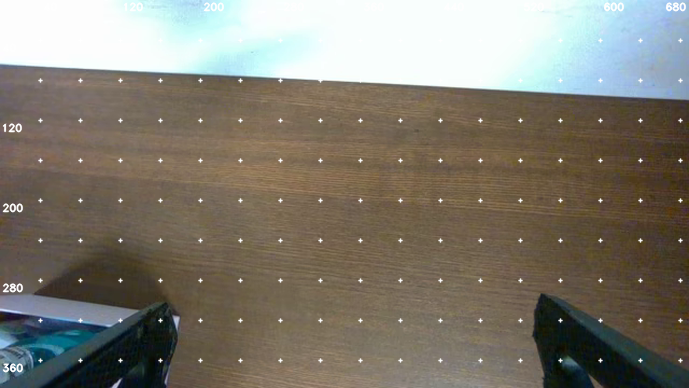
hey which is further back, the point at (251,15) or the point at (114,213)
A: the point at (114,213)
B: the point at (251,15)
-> A
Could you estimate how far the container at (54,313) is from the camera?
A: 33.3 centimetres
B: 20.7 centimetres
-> A
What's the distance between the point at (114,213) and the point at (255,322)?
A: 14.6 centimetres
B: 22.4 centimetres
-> B
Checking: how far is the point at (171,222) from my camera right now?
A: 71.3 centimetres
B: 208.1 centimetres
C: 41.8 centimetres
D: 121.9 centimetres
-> C
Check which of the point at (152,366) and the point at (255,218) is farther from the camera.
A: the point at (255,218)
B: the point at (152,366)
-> A
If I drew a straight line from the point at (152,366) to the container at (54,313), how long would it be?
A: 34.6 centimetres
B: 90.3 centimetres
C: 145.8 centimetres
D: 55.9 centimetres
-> A
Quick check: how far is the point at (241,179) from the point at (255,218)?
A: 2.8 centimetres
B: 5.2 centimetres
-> B
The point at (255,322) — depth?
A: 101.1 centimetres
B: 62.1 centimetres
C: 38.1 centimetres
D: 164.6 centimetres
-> C
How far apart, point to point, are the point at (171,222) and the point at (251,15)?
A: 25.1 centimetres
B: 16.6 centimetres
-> A
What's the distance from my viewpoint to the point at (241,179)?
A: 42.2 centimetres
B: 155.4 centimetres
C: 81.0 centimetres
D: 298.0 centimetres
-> A
